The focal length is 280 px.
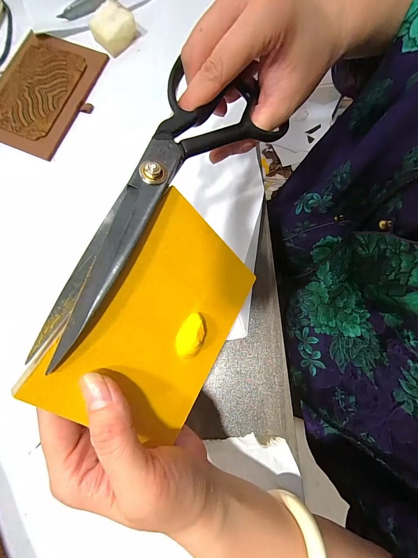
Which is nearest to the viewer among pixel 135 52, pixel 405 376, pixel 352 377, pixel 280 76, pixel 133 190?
pixel 133 190

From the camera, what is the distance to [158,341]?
0.17 metres

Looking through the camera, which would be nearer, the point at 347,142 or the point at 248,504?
the point at 248,504

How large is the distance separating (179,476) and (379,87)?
356mm

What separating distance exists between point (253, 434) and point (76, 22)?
0.54m

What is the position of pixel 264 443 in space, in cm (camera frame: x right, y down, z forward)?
(5.3, 15.5, 26.0)

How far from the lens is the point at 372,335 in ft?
0.91

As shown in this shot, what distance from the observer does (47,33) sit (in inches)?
13.88

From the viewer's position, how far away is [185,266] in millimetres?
181

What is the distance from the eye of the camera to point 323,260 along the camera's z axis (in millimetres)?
356

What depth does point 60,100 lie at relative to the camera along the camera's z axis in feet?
1.09

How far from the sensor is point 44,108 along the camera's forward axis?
0.33 m

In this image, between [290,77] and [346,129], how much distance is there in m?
0.17

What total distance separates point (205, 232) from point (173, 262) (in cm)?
3.4

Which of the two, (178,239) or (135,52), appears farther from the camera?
(135,52)

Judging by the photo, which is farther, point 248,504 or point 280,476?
point 280,476

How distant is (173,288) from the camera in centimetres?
17.6

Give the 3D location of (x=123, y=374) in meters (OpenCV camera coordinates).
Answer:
(-0.049, 0.055, 0.157)

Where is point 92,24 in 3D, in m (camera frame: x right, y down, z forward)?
(-0.141, -0.306, 0.333)

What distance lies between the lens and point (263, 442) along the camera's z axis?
0.854 ft

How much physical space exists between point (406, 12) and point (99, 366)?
13.75 inches

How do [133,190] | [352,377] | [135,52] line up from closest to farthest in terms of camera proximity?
[133,190] < [352,377] < [135,52]

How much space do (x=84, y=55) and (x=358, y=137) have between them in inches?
13.51
